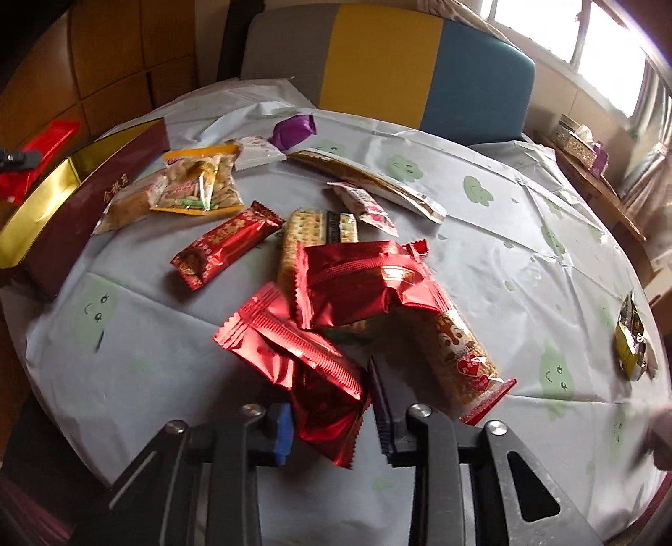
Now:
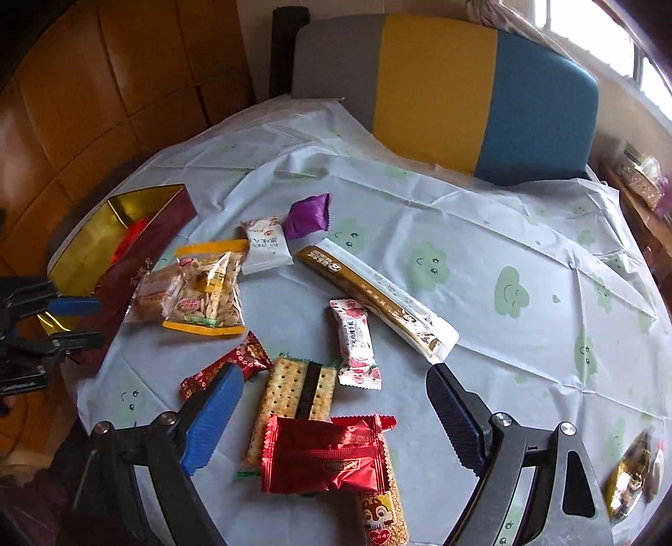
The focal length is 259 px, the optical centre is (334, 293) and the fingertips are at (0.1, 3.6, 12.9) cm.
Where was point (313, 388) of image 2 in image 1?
[336, 230]
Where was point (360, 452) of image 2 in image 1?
[411, 265]
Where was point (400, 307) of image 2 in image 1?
[393, 185]
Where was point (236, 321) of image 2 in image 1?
[233, 201]
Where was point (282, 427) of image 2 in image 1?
[314, 255]
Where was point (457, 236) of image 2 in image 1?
[422, 154]
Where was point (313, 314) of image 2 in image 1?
[312, 193]
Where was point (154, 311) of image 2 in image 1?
[135, 208]
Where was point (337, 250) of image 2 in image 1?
[324, 152]
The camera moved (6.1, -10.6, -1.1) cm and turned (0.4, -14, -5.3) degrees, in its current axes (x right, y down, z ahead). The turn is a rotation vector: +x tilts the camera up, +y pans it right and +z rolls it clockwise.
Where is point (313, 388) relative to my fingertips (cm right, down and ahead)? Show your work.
In image 1: (336, 230)
Lens distortion: small
Without the rotation = (336, 230) rotated by (-0.4, 14, 5.3) degrees = (407, 233)
Disparity in y = 233 − 388 = -155 px
Pixels from centre = 233 − 293 = -60 px
Depth = (focal length × move down − pixels from centre × move ahead) / disparity = (259 × (-10.6) − (-60) × (-1.1)) / (-155) = (-2745.4 − 66) / (-155) = -2811.4 / (-155) = 18.1 cm
Right of the camera ≈ -1.6 cm
Down from the camera ≈ 7.0 cm
Offset = (right, down, depth) − fingertips = (-1.6, 7.0, 18.1) − (0.1, 3.6, 12.9) = (-1.7, 3.4, 5.2) cm
Would closing now pinch that exact spot? no
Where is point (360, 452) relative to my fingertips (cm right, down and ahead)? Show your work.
In image 1: (411, 265)
Lens distortion: too large to triangulate
Depth ≈ 13.4 cm
Right of the camera ≈ 1.6 cm
Down from the camera ≈ 9.6 cm
Offset = (right, down, depth) − fingertips = (1.6, 9.6, 13.4) − (0.1, 3.6, 12.9) = (1.5, 6.0, 0.5) cm
Would closing now pinch that exact spot? no
